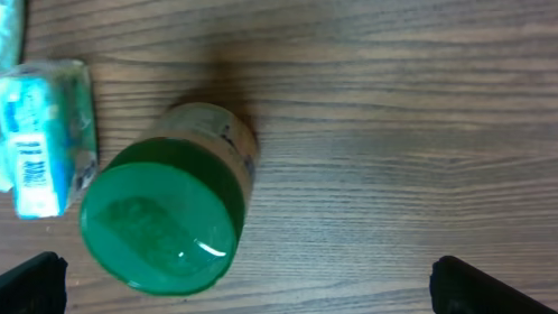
the spot at <226, 211> camera range - 5.5 in
farther from camera (the spot at <262, 292> vs the spot at <235, 17>) - the spot at <262, 292>
the spot at <347, 200> depth estimate - 9.1 in
Distance (the spot at <226, 211>, the spot at <236, 19>) - 4.2 in
the spot at <476, 97> z distance from camera - 7.9 in
